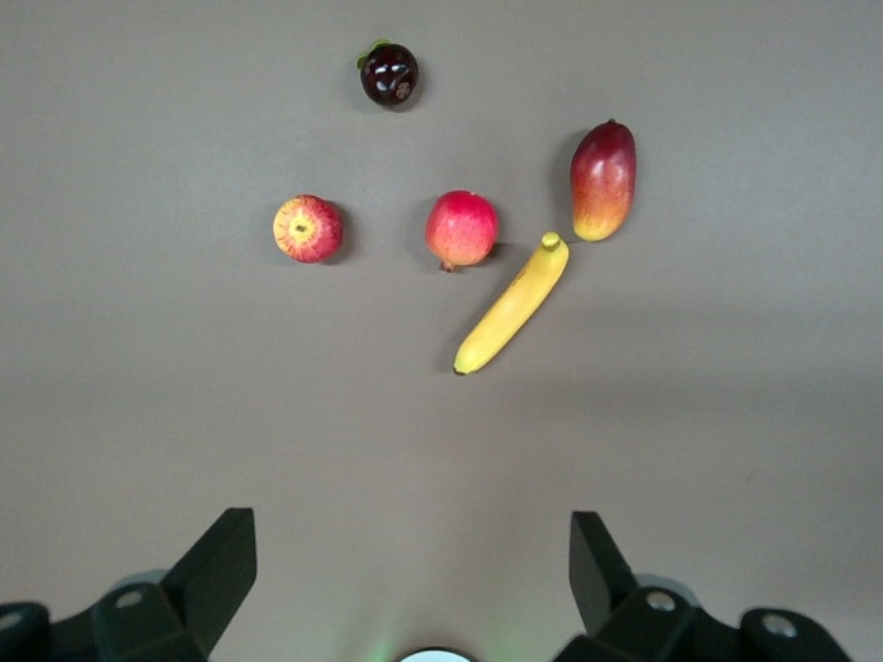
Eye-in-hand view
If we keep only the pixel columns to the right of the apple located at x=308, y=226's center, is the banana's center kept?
yes
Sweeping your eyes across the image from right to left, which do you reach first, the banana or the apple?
the banana
